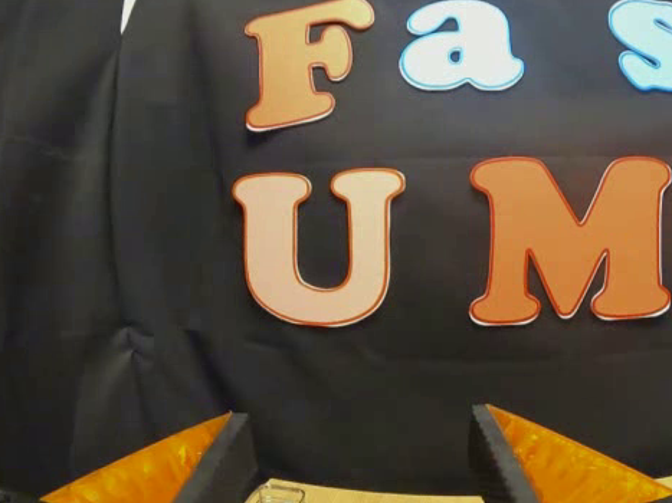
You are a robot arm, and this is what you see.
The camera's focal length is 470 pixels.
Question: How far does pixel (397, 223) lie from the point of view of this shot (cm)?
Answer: 78.5

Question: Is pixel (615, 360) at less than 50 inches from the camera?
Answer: Yes.

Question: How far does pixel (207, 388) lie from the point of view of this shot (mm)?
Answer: 910

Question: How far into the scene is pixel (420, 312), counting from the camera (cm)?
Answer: 77.7

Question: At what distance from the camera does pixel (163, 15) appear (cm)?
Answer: 90.3

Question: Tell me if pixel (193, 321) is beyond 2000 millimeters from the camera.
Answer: No.

